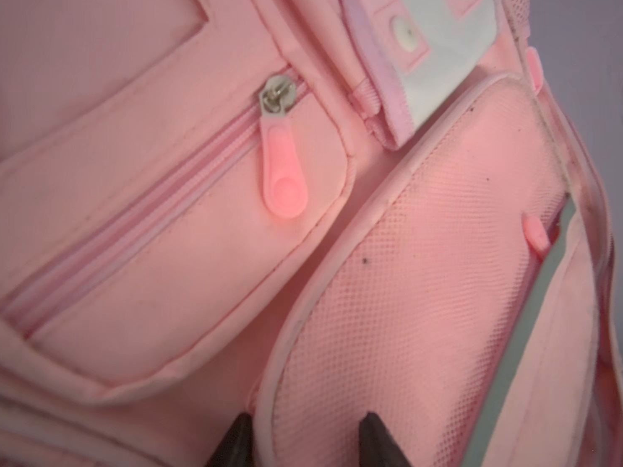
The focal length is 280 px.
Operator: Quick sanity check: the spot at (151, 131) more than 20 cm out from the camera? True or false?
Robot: False
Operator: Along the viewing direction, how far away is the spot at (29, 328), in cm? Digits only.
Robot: 6.4
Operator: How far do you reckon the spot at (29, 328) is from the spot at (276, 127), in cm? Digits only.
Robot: 8.2
